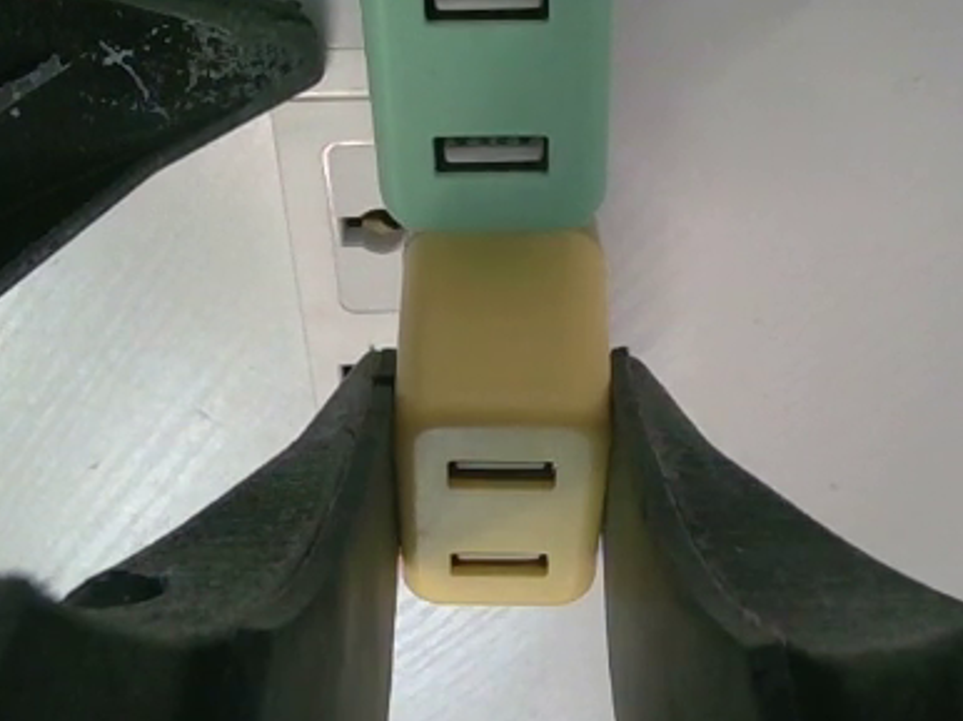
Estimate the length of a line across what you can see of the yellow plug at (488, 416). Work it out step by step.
Real span ≈ 2.4 cm
Edges: (395, 416), (607, 416)
Span in pixels = 607 − 395 = 212 px
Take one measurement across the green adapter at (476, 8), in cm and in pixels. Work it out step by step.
Real span ≈ 2.4 cm
Edges: (362, 8), (609, 8)
Span in pixels = 609 − 362 = 247 px
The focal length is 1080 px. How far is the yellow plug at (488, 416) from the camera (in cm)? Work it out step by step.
Distance = focal length × real span / span in pixels = 1080 × 2.4 / 212 = 12.2 cm
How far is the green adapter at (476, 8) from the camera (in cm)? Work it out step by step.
Distance = focal length × real span / span in pixels = 1080 × 2.4 / 247 = 10.5 cm
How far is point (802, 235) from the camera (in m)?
0.215
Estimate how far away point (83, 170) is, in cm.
14.2
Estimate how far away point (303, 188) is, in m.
0.172
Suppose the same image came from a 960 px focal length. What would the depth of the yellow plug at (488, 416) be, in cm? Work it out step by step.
Distance = focal length × real span / span in pixels = 960 × 2.4 / 212 = 10.9 cm
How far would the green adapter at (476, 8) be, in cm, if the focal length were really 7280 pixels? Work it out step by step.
Distance = focal length × real span / span in pixels = 7280 × 2.4 / 247 = 70.7 cm
